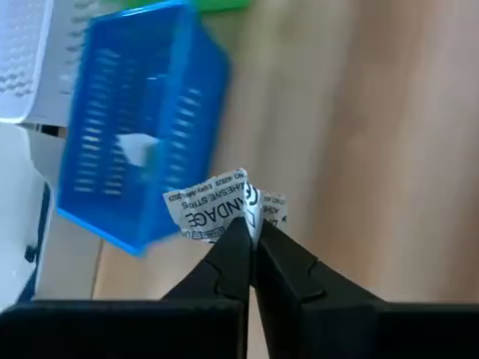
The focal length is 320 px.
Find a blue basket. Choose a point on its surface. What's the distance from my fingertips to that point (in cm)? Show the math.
Where the fingertips would meet: at (249, 239), depth ~ 11.0 cm
Blue basket: at (154, 68), depth ~ 27.6 cm
Ahead = object depth - fingertip depth = 27.6 - 11.0 = 16.6 cm
Right of the fingertips ~ -6.6 cm
Down from the fingertips ~ -11.7 cm
Distance = sqrt(ahead**2 + right**2 + down**2) = sqrt(16.6**2 + (-6.6)**2 + (-11.7)**2) = 21.4 cm
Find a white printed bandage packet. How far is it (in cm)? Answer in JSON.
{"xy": [205, 205], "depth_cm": 11.1}
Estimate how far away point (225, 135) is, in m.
0.230
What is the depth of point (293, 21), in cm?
20.4
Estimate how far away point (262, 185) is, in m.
0.207
